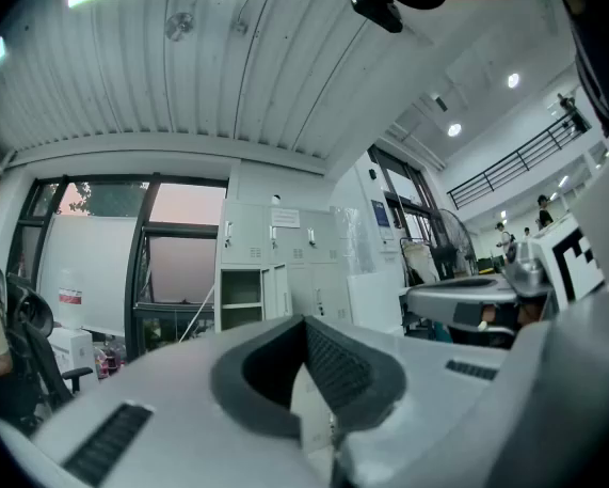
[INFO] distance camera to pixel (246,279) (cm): 128.2
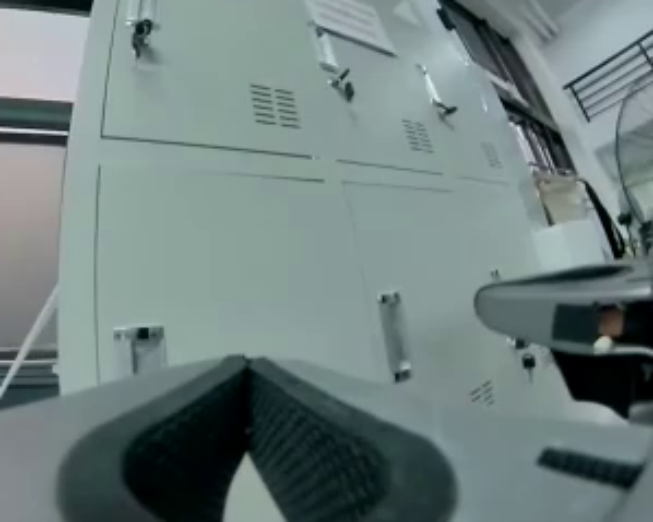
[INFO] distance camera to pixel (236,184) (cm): 32.8
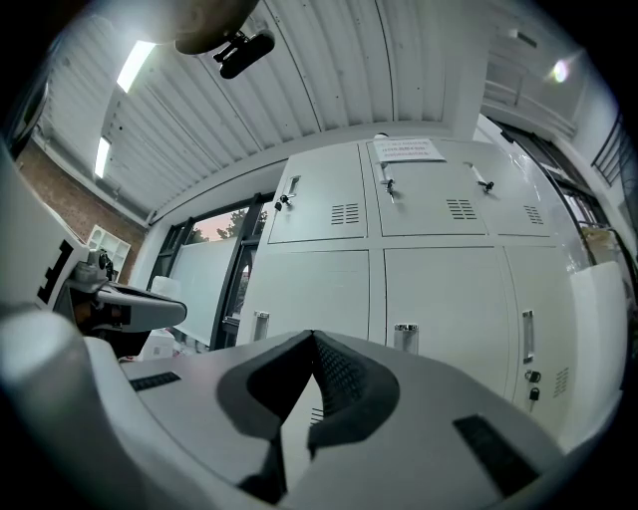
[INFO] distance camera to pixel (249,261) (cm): 148.6
